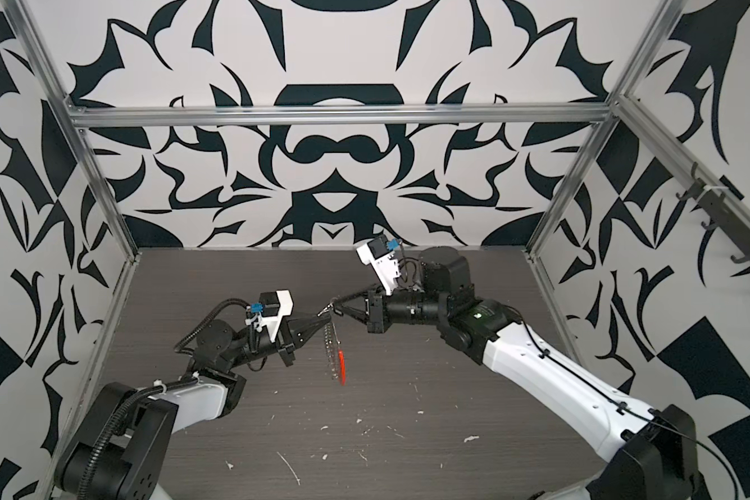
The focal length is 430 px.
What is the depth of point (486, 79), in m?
0.92
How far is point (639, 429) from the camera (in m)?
0.44
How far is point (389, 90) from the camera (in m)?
0.94
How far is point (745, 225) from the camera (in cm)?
64.3
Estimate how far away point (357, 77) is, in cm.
90.8
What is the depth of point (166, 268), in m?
1.24
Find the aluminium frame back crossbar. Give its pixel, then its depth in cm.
(594, 116), 96.5 cm
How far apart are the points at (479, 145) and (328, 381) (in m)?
0.68
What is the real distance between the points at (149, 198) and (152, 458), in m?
0.85
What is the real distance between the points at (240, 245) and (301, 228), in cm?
19.2
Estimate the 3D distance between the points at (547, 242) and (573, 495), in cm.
86.8
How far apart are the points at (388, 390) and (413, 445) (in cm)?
13.0
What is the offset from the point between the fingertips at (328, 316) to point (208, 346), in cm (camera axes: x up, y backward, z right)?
-4.2, 9.9, -18.7
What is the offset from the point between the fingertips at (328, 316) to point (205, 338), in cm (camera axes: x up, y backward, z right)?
-3.0, 9.4, -19.4
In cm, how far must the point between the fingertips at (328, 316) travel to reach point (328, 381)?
27.7
